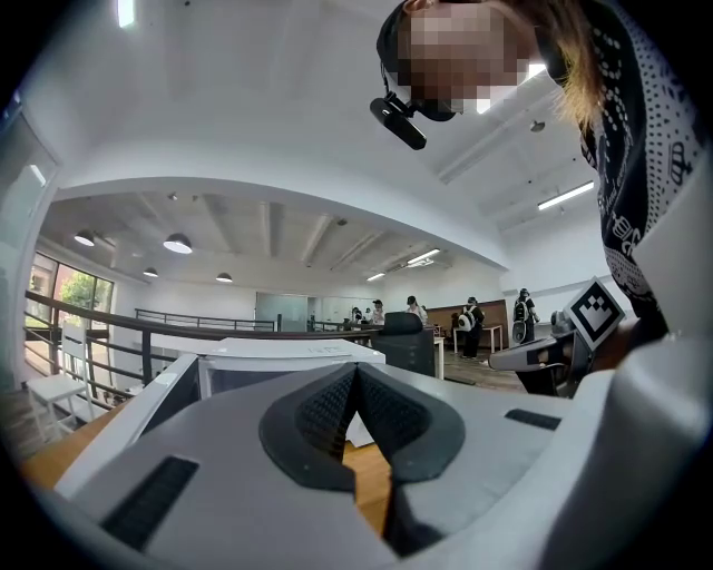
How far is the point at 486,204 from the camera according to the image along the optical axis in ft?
10.05

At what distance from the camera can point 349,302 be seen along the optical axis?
614.1cm

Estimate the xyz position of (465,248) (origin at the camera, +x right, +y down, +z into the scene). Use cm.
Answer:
(179.9, -56.4, 242.5)

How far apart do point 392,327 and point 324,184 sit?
1.43 m

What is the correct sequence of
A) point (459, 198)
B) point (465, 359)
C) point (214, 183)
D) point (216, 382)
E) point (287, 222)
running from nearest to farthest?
point (216, 382) < point (214, 183) < point (459, 198) < point (465, 359) < point (287, 222)

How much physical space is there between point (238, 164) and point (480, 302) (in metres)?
5.73

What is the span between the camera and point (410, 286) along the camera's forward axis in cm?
593.3

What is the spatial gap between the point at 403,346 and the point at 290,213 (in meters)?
4.11

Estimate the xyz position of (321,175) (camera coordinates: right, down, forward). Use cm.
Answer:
(-32.1, -106.3, 147.5)

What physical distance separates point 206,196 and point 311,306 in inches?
177.85

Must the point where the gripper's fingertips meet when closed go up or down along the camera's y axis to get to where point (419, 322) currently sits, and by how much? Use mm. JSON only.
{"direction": "down", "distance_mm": 268}

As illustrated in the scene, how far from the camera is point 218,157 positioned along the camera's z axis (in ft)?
3.44

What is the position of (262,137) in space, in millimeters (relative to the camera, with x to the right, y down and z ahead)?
(-937, -1495, 1272)

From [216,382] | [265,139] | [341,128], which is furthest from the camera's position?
[341,128]

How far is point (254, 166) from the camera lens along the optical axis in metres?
1.19

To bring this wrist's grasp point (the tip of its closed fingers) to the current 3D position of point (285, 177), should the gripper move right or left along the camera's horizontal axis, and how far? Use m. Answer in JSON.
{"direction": "left", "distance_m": 0.615}

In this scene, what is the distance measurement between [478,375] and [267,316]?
5.73 metres

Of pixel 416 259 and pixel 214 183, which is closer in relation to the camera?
pixel 214 183

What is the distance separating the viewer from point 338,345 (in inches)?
20.14

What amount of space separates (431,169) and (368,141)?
1.31 m

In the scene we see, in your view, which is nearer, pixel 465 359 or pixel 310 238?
pixel 465 359

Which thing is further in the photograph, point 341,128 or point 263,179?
point 341,128

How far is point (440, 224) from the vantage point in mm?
2212

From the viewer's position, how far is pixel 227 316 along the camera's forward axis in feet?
14.72

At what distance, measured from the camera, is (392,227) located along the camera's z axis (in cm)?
190.3

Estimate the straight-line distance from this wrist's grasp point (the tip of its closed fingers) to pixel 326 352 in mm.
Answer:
324

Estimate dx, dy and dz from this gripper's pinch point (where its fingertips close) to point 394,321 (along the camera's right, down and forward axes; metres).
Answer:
(0.312, 0.244, 1.178)
